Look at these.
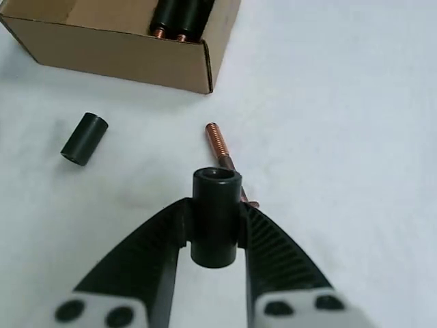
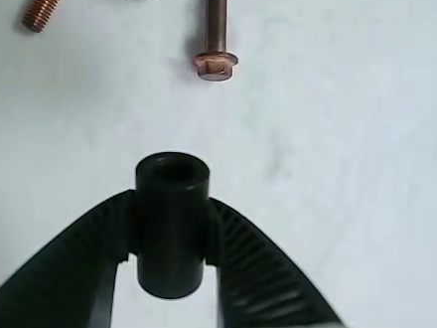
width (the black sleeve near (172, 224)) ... 2.1 centimetres
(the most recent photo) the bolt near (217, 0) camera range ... 20.4 centimetres
